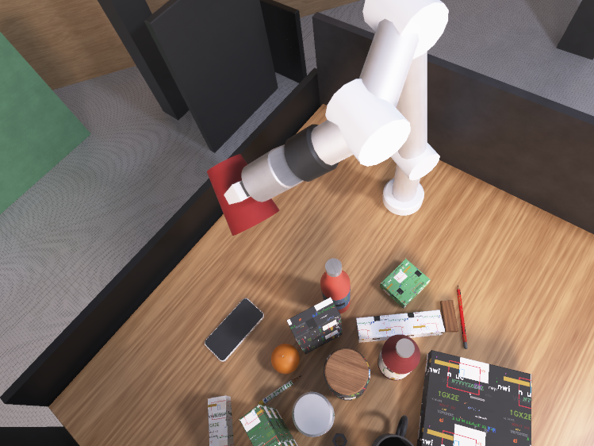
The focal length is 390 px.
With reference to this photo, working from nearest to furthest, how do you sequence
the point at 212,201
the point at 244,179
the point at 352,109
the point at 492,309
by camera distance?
the point at 352,109 < the point at 244,179 < the point at 492,309 < the point at 212,201

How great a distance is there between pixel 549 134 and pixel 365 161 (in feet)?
1.676

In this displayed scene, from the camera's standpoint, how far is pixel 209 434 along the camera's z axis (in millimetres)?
782

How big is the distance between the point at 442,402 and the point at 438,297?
226mm

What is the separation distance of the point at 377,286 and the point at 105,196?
1850 mm

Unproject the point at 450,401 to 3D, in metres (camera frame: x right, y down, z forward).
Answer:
(0.290, 0.335, 0.750)

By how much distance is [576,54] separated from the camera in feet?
7.473

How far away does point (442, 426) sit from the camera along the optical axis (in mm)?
733

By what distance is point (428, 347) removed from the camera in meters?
0.849

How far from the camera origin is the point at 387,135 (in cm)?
47.7

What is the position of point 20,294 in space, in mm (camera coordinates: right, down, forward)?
(-1421, 368, 2007)

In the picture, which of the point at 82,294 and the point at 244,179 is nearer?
the point at 244,179

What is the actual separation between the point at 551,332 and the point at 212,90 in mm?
1754

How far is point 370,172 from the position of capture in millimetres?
1062

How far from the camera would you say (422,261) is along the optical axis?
3.068 feet

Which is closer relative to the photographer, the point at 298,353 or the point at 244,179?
the point at 244,179

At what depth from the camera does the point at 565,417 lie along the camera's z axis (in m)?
0.765
